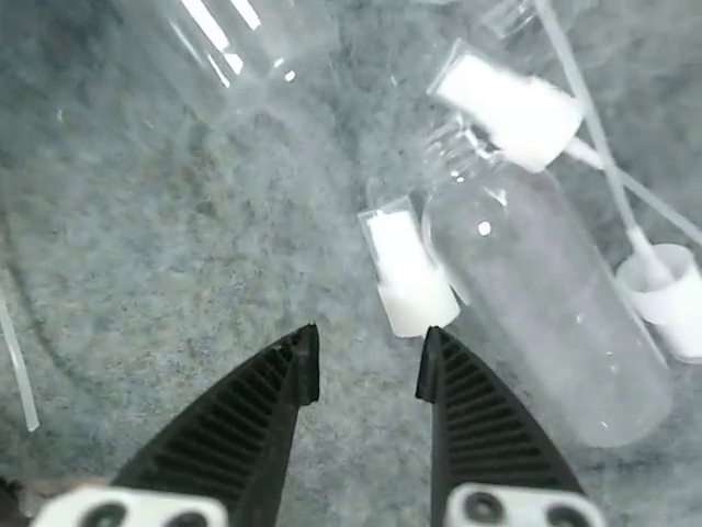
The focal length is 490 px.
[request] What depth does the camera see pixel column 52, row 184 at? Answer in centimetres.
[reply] Roughly 15.5 centimetres.
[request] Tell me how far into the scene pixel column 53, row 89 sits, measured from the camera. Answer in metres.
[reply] Close to 0.147 metres.
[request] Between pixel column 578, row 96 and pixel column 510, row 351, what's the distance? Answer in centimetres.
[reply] Close to 8.9 centimetres.
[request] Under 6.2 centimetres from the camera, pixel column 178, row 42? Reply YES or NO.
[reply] NO
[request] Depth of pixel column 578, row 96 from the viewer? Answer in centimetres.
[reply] Looks like 15.5 centimetres.
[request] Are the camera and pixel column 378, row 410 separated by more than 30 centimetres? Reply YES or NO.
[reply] NO
